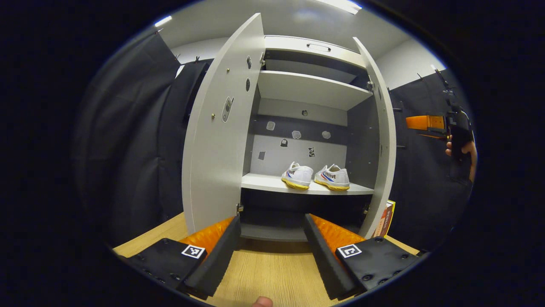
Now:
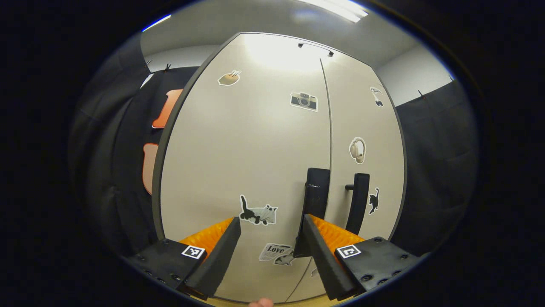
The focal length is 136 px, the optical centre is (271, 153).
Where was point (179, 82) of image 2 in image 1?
hidden
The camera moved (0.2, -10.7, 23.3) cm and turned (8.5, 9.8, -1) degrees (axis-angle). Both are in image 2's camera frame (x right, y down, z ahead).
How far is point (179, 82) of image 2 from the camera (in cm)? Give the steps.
Same point in image 1: hidden, so can't triangulate
Depth ≈ 62.0 cm
